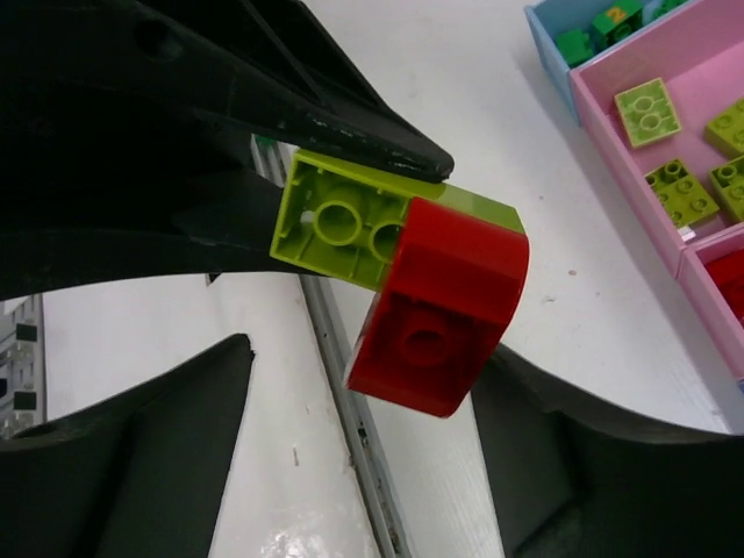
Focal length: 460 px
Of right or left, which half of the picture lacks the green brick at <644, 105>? Left.
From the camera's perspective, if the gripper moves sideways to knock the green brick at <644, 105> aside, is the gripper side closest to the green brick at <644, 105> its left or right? Right.
